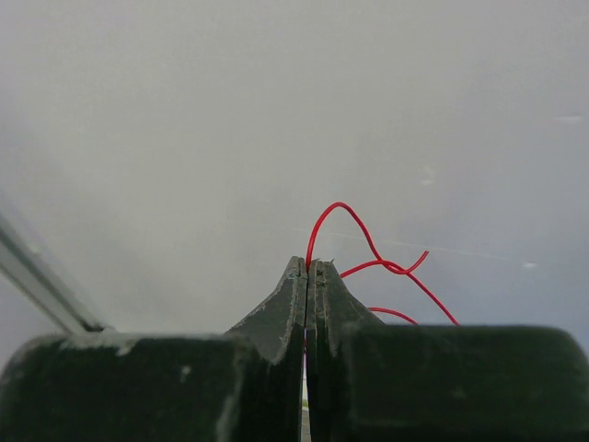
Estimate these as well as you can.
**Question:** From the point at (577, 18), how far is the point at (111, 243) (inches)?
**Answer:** approx 15.0 inches

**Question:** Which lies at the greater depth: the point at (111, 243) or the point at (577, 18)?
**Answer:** Looks like the point at (111, 243).

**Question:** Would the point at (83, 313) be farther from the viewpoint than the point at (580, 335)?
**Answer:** Yes.

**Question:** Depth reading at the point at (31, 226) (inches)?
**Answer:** That's 16.2 inches.

